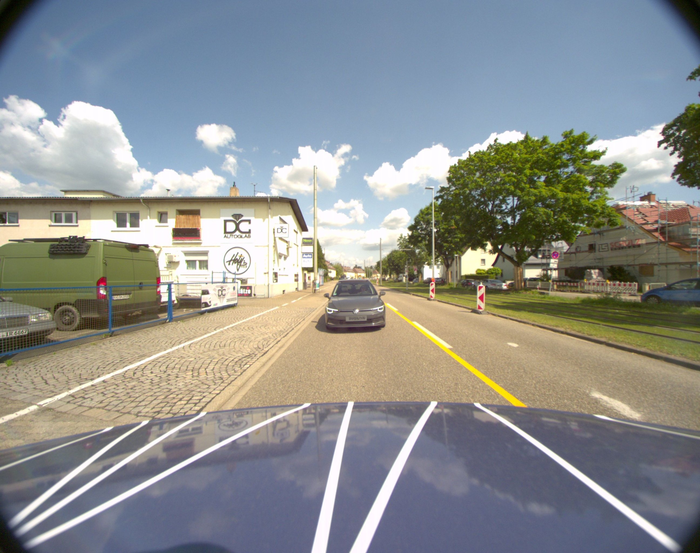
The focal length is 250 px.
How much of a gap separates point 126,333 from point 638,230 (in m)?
40.5

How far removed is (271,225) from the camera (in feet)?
58.6

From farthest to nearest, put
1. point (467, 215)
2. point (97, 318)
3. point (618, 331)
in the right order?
point (467, 215) → point (618, 331) → point (97, 318)

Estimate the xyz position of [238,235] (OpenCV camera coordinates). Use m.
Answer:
(-8.17, -3.19, 17.83)

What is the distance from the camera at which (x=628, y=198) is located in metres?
25.2

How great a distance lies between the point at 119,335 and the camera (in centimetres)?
627

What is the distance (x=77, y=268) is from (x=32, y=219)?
20.0 m

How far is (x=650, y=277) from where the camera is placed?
948 inches

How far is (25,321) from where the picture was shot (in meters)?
4.47

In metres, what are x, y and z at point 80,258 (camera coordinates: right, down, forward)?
(-7.28, -0.57, 6.60)

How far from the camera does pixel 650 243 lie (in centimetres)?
2319

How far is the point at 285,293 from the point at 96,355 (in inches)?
637

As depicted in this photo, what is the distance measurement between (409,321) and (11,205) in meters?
29.2

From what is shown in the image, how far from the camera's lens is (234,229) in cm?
1783

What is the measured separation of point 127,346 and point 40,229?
71.6 ft

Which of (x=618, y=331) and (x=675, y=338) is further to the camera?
(x=618, y=331)

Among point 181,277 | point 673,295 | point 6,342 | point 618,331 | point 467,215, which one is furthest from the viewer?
point 467,215

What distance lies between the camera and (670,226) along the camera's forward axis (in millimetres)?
23180

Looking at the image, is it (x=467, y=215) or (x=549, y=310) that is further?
(x=467, y=215)

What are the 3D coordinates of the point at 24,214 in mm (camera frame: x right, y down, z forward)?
(-23892, -4717, 17946)

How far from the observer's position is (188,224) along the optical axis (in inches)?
694

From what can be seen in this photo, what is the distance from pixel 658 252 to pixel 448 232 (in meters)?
20.8

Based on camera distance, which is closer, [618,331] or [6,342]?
[6,342]
